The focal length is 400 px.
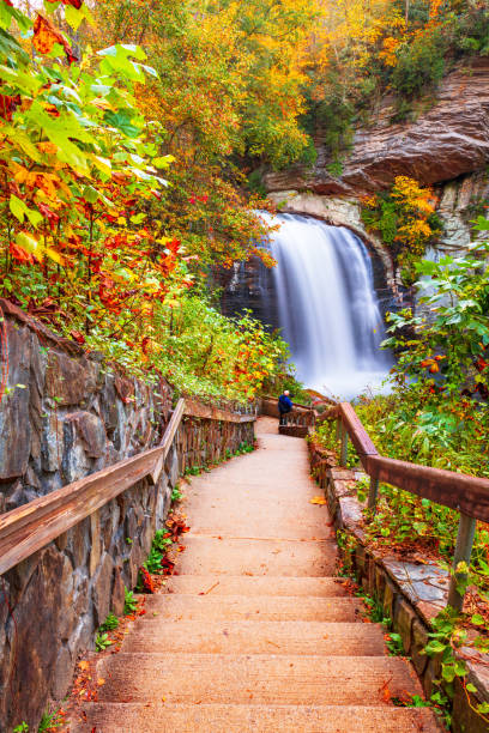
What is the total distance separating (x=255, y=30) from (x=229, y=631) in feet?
61.8

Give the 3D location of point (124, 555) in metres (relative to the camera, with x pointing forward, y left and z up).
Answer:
(2.54, 0.78, -1.21)

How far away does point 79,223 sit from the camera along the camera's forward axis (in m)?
2.40

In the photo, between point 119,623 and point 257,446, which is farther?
point 257,446

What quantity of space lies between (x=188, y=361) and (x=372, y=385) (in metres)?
12.1

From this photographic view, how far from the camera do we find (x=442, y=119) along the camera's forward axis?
60.4ft

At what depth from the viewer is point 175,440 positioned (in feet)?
14.7

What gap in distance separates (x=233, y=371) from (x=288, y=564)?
4704mm

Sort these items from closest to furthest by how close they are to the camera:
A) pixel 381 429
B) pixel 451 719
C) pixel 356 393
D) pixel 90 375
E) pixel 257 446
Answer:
1. pixel 451 719
2. pixel 90 375
3. pixel 381 429
4. pixel 257 446
5. pixel 356 393

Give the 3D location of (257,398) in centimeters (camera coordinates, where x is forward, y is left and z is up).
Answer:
(1557, -50, -125)

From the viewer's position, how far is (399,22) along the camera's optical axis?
63.0 feet

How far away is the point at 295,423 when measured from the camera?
13.9m

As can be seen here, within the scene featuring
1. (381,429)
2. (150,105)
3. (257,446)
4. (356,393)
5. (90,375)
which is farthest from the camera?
(356,393)

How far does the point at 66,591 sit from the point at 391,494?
213cm

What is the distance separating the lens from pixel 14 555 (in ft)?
3.72

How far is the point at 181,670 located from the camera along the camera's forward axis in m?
1.83

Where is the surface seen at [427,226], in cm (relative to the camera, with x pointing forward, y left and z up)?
(1911, -884, 675)

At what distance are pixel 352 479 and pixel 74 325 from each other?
3.18 metres

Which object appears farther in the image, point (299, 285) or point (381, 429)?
point (299, 285)

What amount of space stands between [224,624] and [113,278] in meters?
2.10

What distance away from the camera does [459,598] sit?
5.32 feet

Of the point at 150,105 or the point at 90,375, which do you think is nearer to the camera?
the point at 90,375

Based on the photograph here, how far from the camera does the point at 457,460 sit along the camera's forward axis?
9.09 ft
